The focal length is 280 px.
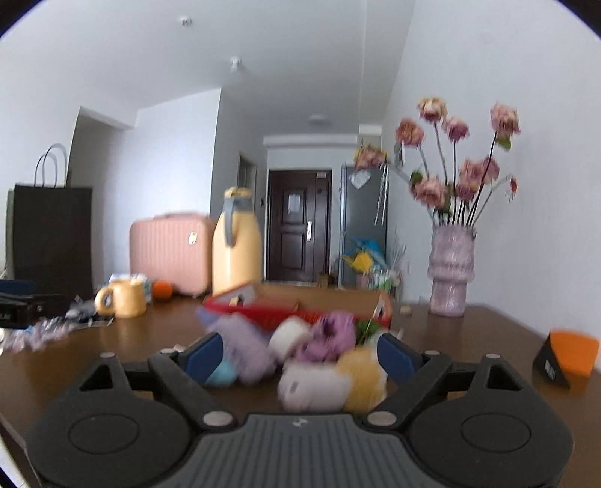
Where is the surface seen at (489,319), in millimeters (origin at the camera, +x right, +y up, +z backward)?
(493, -126, -606)

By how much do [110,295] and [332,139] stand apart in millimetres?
4575

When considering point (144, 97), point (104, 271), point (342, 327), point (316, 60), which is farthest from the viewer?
point (104, 271)

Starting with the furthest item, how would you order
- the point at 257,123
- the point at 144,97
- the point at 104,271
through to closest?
the point at 257,123 > the point at 104,271 > the point at 144,97

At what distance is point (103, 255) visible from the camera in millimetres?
3211

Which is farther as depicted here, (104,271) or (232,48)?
(104,271)

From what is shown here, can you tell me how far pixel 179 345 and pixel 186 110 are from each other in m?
3.371

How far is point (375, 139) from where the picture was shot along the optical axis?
3548 millimetres

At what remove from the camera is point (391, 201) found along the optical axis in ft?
9.523

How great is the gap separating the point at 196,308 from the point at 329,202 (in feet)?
14.467

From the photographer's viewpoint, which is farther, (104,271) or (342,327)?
(104,271)

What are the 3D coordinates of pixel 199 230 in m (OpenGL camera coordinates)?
(-0.289, 0.116, -0.749)

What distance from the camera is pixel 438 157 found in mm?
1278

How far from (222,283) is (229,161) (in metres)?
3.021

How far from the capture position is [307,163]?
4780 millimetres

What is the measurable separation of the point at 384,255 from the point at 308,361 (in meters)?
2.996

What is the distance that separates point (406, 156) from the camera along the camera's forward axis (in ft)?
6.708

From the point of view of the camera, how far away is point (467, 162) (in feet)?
1.716

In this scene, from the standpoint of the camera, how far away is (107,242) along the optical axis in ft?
10.404

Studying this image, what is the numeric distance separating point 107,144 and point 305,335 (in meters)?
4.330

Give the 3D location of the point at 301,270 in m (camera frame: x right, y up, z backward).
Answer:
(-0.004, 0.015, -5.029)

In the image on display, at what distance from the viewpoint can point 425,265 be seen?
157.2 centimetres

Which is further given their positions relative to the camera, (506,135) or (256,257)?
(256,257)
